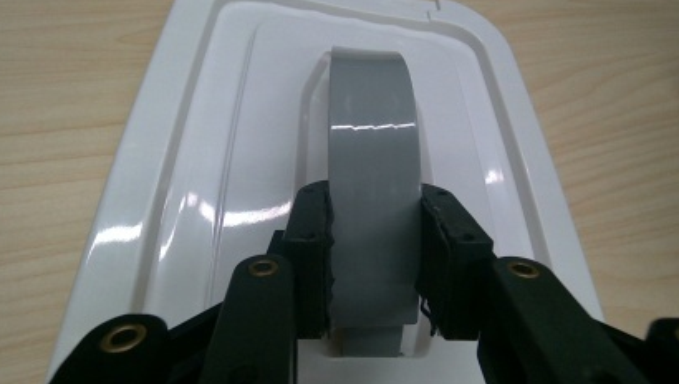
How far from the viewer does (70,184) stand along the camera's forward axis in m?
0.137

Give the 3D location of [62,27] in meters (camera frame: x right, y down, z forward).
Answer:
(-0.132, -0.078, 0.172)

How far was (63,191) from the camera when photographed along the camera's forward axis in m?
0.135

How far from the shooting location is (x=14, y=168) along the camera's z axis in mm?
137

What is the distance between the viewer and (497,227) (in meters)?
0.145

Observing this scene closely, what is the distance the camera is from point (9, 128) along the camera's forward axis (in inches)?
5.68

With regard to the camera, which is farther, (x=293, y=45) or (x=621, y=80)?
(x=621, y=80)

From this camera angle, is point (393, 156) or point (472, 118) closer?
point (393, 156)

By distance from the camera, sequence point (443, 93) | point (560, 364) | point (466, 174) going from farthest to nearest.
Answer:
point (443, 93) > point (466, 174) > point (560, 364)

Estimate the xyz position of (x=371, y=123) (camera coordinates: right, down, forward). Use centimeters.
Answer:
(0.9, -1.8, 9.5)

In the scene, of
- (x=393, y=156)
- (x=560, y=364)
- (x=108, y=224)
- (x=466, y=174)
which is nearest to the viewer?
(x=560, y=364)

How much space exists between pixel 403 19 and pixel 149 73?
13.2 centimetres

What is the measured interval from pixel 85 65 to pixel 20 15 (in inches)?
1.75

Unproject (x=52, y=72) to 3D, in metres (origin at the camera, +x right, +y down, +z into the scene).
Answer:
(-0.127, -0.053, 0.159)

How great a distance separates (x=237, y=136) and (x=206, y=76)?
0.036 meters

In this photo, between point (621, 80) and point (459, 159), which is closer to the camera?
point (459, 159)

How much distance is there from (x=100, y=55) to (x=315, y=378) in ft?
0.556

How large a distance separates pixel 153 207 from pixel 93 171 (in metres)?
0.030

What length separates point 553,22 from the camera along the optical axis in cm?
22.9

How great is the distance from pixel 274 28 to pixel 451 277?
158 mm

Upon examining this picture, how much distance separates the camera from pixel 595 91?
20.4 centimetres

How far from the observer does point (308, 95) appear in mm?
164

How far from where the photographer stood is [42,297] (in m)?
0.119
